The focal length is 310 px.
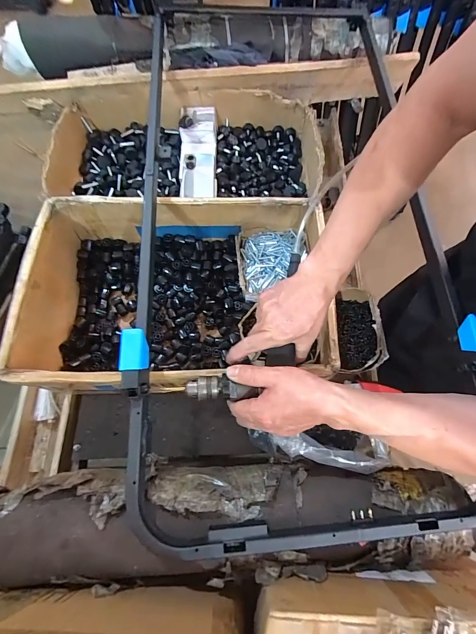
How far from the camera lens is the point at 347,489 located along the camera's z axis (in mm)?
430

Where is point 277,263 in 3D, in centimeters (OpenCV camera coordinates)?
(9.0, -11.4, 66.0)

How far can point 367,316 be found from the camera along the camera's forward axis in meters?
0.662

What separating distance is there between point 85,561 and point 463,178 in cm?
154.8

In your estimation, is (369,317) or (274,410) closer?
(274,410)

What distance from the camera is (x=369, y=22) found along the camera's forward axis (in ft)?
2.431

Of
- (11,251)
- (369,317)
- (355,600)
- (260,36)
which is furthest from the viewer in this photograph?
(11,251)

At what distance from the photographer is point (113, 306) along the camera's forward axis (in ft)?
2.298

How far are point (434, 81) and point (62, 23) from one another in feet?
3.099

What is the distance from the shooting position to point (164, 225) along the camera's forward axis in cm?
68.1

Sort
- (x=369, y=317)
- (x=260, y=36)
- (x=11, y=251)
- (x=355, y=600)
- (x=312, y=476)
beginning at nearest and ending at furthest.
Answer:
(x=355, y=600) → (x=312, y=476) → (x=369, y=317) → (x=260, y=36) → (x=11, y=251)

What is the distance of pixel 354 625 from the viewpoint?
306 millimetres

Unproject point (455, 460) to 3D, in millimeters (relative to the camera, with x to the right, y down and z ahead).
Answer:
(252, 165, 337)

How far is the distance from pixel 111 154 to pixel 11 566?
82.5cm

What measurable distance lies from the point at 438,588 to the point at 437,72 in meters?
0.589

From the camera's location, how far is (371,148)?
1.142 ft

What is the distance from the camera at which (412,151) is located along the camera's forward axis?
13.02 inches

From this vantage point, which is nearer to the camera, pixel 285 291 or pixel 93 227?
pixel 285 291

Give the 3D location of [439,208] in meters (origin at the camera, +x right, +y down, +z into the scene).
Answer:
(0.856, -0.455, 1.236)

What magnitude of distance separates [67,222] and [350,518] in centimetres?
70.9

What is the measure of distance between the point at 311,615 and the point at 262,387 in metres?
0.236

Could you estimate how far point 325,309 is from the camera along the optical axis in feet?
1.396

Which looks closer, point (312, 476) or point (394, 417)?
point (394, 417)
